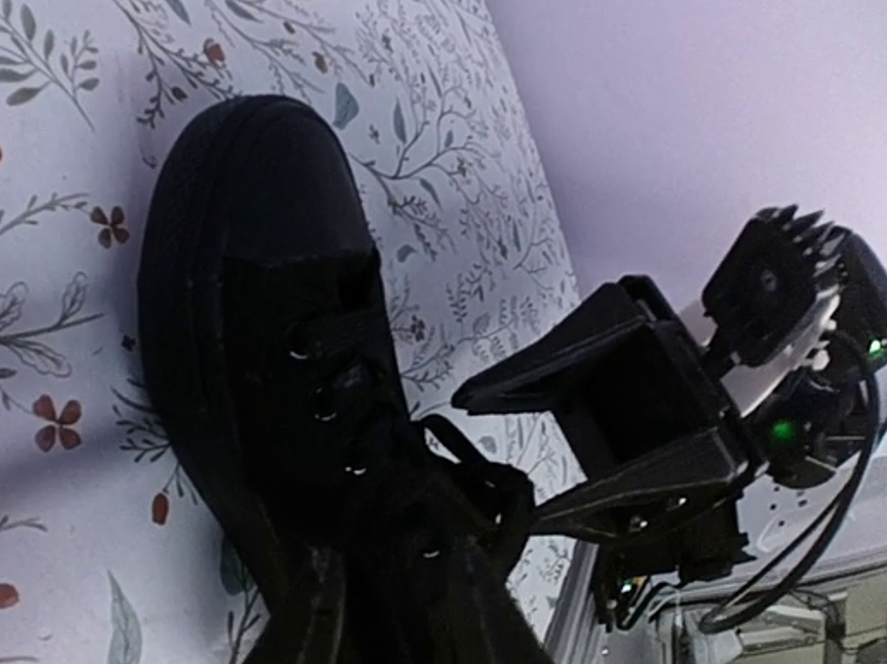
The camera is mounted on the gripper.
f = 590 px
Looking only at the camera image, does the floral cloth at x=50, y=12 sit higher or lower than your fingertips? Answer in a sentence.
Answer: In the camera image, the floral cloth at x=50, y=12 appears higher than the fingertips.
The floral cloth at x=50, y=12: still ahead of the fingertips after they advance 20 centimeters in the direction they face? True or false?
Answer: false
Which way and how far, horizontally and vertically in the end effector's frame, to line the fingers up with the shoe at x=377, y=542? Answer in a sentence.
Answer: The alignment correction needed for the shoe at x=377, y=542 in the gripper frame is 0.2 inches left and 1.3 inches down.
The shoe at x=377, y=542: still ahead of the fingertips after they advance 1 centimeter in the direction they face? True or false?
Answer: true
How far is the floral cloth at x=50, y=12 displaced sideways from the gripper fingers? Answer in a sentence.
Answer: Compared with the fingertips, the floral cloth at x=50, y=12 sits off to the side by 3.9 inches left.
